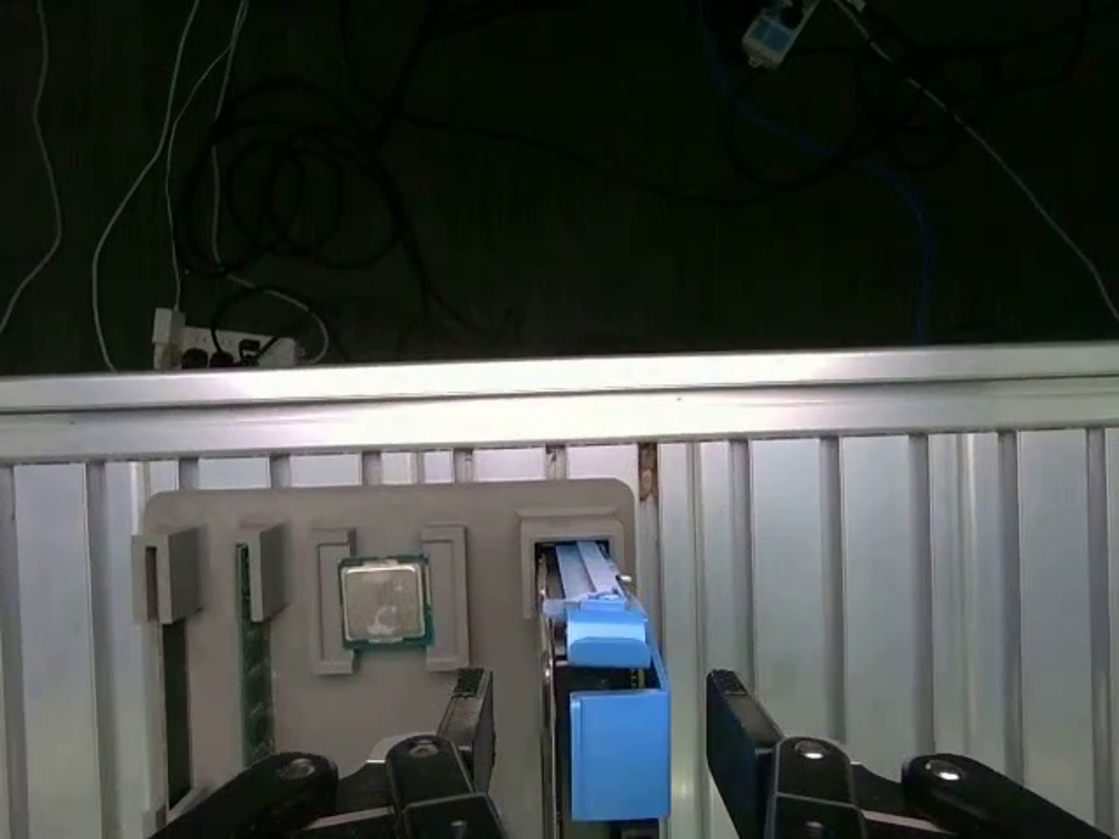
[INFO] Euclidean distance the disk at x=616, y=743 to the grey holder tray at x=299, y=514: 193 mm
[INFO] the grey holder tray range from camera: 289 mm
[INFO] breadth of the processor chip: 36 mm
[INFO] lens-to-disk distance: 141 mm
